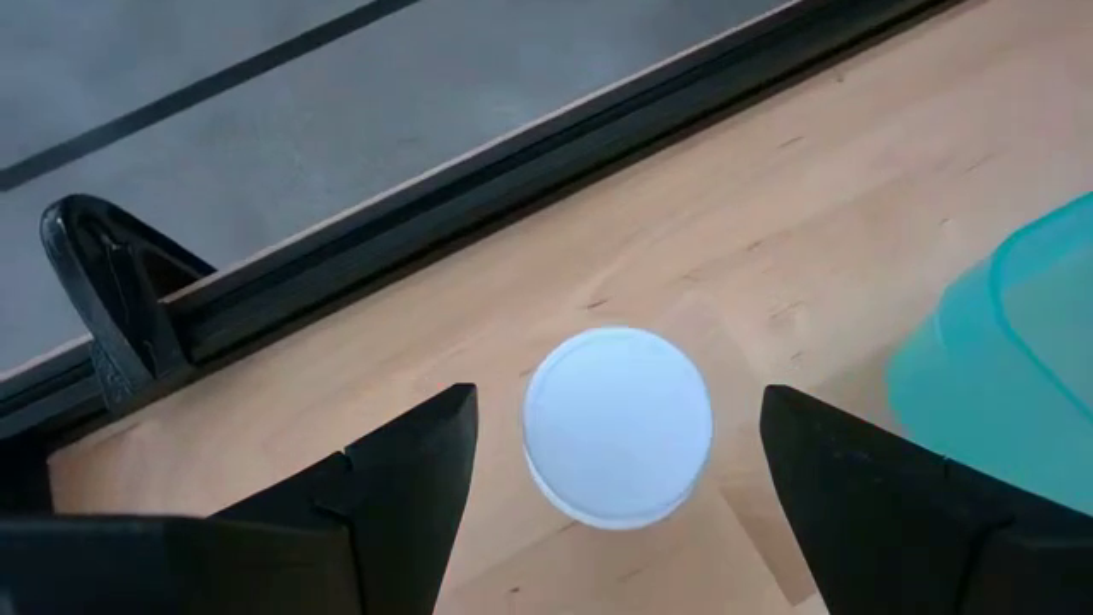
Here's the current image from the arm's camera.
Operator: Judging by the image, how wide do you think the white pill bottle at <617, 426> is? In inches, please.
Robot: ~1.4 in
Operator: Need depth of the white pill bottle at <617, 426> from the camera. In inches, please.
Robot: ~4.2 in
